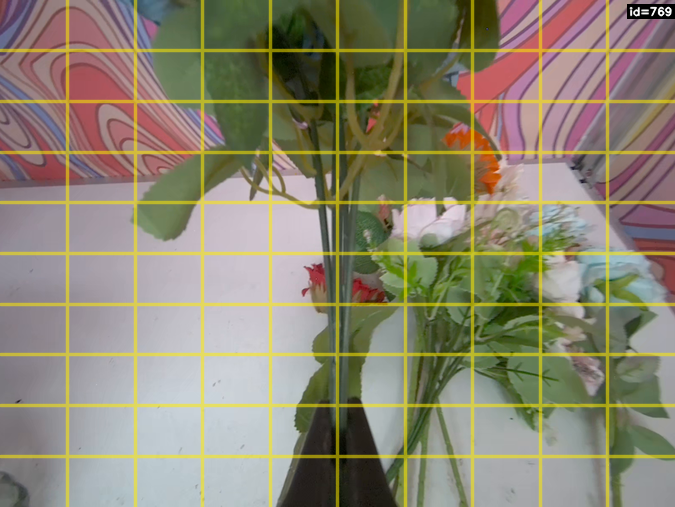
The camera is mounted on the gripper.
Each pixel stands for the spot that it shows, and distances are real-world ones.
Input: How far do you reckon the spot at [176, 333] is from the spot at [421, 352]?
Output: around 26.9 centimetres
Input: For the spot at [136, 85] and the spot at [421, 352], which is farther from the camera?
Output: the spot at [136, 85]
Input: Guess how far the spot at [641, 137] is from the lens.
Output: around 37.6 centimetres
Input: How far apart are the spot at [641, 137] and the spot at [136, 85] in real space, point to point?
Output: around 70.9 centimetres
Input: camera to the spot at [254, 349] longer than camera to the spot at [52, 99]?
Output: no
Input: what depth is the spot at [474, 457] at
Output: around 24.0 centimetres
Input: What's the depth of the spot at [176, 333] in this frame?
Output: around 32.5 centimetres
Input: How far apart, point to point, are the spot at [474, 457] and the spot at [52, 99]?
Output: around 68.7 centimetres
